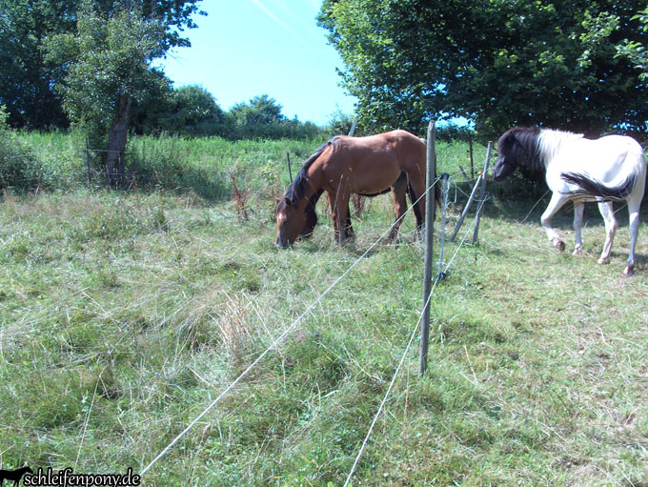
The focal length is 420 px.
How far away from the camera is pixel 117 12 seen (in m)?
11.6

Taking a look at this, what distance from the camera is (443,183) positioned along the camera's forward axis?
4956 millimetres

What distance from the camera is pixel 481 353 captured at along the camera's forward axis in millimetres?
3361

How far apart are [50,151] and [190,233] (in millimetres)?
6542

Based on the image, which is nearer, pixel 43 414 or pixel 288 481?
pixel 288 481

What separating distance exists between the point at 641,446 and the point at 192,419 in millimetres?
2602

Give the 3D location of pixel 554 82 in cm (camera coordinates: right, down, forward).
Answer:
(417, -292, 768)

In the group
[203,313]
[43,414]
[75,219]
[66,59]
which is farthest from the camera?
[66,59]

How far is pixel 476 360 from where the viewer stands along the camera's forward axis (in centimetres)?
322

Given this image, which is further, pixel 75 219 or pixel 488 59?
pixel 488 59

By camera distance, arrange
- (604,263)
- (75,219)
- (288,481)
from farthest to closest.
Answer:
1. (75,219)
2. (604,263)
3. (288,481)

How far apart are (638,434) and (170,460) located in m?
2.71

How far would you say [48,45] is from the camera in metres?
11.2

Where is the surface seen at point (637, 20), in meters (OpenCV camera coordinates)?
(5.95, -4.24, 8.05)

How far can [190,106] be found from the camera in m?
19.0

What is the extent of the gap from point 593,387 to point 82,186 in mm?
10063

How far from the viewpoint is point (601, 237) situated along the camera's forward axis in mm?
6673

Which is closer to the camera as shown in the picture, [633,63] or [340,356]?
[340,356]

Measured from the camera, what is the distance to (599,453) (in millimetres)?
2379

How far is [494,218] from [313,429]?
7.12 m

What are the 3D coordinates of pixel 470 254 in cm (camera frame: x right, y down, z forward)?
(199, 16, 576)

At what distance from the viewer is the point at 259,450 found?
2343 mm

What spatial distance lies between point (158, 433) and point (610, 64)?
31.9 feet
